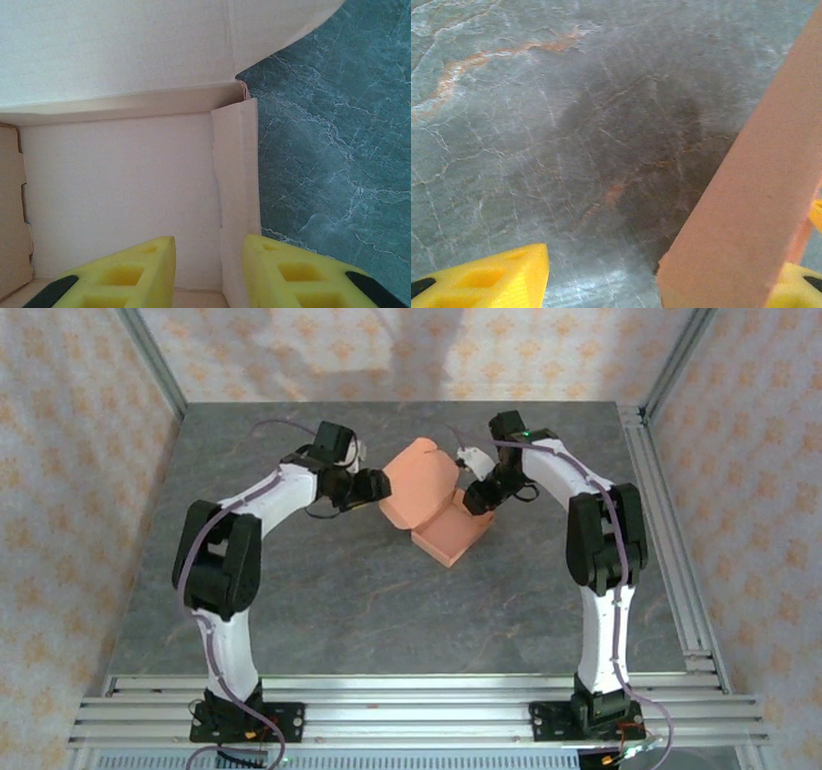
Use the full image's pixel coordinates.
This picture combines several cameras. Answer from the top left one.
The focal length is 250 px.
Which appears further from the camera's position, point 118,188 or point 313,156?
point 118,188

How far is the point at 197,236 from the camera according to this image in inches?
5.49

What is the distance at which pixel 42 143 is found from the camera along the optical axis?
15.5 cm

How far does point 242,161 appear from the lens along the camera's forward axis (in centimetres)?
9.6

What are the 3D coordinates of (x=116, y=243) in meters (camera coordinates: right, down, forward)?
(-0.055, 0.055, 0.149)

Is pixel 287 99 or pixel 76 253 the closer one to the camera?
pixel 287 99

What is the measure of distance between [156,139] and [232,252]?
0.071 m

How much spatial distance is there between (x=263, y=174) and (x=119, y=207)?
0.085 m

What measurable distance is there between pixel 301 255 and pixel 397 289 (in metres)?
0.089

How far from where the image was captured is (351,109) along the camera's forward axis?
11.9 centimetres

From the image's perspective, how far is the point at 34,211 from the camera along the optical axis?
15.9 cm

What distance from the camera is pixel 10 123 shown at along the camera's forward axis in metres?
0.147

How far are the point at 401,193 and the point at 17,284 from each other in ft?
0.710

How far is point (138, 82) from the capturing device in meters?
0.108

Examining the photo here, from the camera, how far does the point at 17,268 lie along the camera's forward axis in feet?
0.489

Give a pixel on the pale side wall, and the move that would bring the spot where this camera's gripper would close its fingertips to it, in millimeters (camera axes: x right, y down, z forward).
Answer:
(237, 173), offset (12, -27, 10)

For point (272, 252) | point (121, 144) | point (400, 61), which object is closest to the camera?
point (272, 252)

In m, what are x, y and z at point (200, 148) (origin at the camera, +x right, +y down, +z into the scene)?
(-0.004, -0.002, 0.135)
